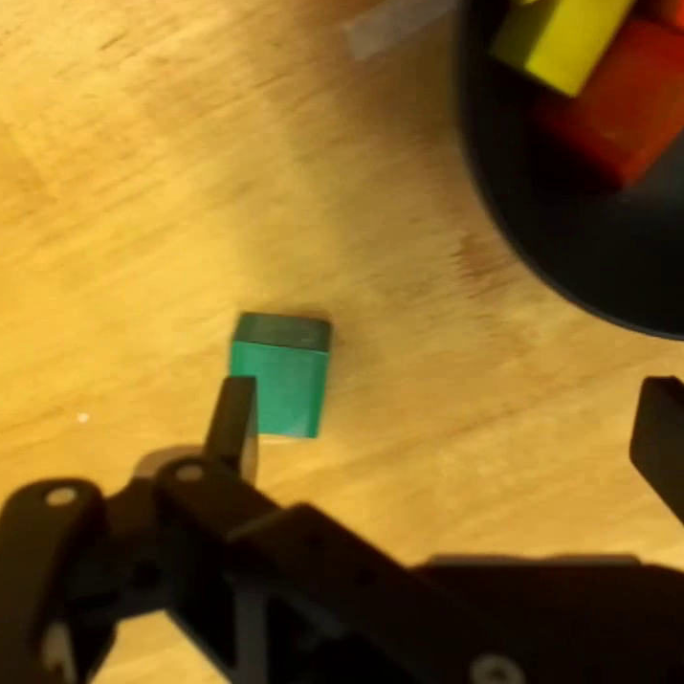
I need the image direction: is the green block near <279, 342> up or down from the scuffed red block near <657, 73> in this shot?
Down.
Moving the scuffed red block near <657, 73> horizontally to reach the green block near <279, 342>: right or left?
Left.
Going by the picture alone, is the green block near <279, 342> up or down from the large yellow block near <556, 34>? One word.
Down.
The gripper's maximum opening is 6 centimeters. Is the green block near <279, 342> narrow enough to go between the fingers?
Yes.
hey, quick one: which side does the large yellow block near <556, 34> need to scoot toward to be centred horizontally in the picture?
Left.
